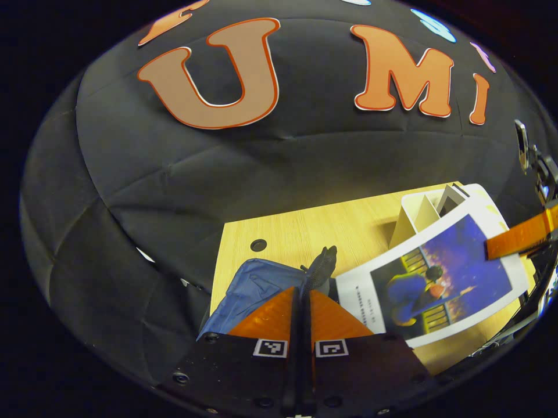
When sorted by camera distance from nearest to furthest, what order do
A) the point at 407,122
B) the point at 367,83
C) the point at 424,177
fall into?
the point at 367,83
the point at 407,122
the point at 424,177

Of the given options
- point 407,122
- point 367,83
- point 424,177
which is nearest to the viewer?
point 367,83

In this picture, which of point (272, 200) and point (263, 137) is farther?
point (272, 200)

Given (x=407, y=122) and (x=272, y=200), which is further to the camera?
(x=272, y=200)

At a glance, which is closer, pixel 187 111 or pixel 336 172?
pixel 187 111

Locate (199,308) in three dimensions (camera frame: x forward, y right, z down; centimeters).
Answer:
(70.2, -38.8, 52.6)

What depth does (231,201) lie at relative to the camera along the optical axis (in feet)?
1.995

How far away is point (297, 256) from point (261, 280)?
0.636 feet

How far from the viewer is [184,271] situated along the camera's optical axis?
0.725 metres

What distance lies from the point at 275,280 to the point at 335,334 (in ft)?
0.982

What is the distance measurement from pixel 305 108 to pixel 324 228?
0.415 metres

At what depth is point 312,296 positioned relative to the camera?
0.119m

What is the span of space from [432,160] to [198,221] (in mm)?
901

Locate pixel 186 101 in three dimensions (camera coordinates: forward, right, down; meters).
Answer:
(0.317, -0.216, -0.275)

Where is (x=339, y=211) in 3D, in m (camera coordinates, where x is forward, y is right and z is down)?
(0.639, 0.215, 0.008)

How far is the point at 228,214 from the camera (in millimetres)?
661

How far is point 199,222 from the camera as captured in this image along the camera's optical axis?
2.109 feet

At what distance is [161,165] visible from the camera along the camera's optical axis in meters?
0.429

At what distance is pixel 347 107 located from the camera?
0.352 metres

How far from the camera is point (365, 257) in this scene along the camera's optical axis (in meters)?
0.473

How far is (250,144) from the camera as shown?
44.9 centimetres

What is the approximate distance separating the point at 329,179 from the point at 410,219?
28.9 cm

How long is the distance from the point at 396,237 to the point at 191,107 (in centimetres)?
63.6
